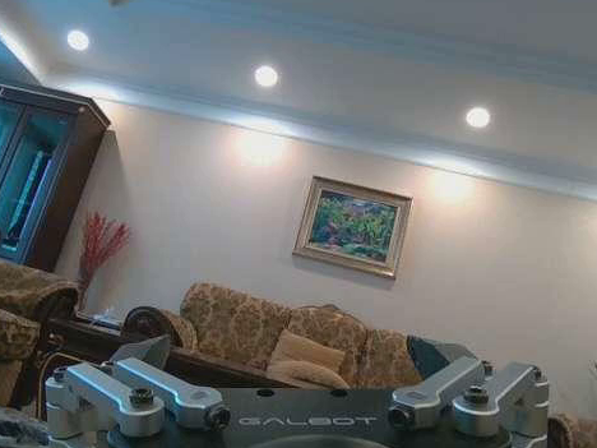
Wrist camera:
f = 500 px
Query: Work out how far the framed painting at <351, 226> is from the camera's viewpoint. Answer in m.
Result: 3.913 metres or so.
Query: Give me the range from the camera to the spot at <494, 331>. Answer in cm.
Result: Around 367.8 centimetres.
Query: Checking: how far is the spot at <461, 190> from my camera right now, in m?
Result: Somewhere near 4.001 metres.
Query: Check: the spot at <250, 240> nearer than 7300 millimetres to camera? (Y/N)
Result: Y
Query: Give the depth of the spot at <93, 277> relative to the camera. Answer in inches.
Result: Approximately 149.0 inches.
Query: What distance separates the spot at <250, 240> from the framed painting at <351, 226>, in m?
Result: Straight line: 0.789 metres.
